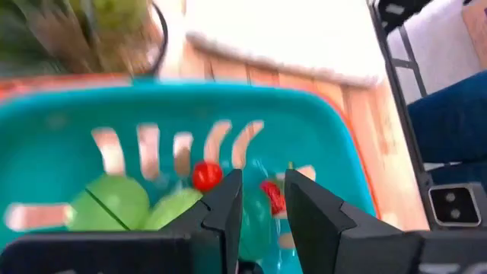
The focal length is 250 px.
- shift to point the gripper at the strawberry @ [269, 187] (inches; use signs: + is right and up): (0.4, -2.1)
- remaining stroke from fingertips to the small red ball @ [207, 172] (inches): 3.2
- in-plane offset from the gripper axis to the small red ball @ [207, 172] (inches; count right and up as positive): (-1.6, -1.5)
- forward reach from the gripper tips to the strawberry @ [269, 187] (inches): 3.3
